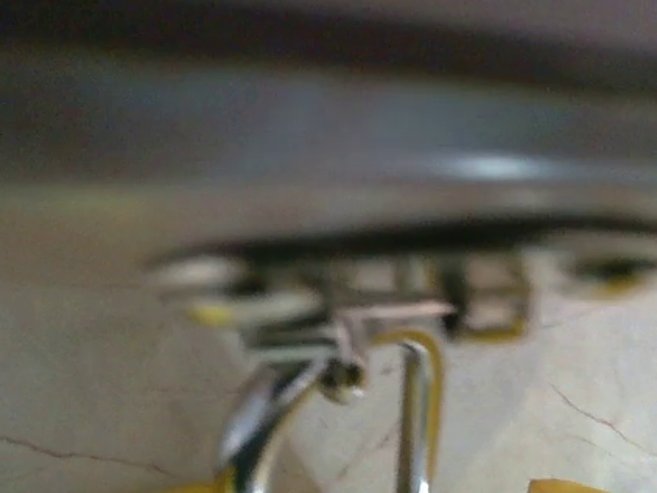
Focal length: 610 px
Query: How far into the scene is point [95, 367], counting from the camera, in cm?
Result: Around 9.0cm.
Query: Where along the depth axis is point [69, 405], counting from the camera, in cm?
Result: Around 8.9cm.
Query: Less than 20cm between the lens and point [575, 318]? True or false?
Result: True.
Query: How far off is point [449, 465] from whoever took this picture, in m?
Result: Around 0.105m.
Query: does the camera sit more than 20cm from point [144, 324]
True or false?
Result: False.
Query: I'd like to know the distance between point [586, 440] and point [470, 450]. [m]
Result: Around 0.026m.
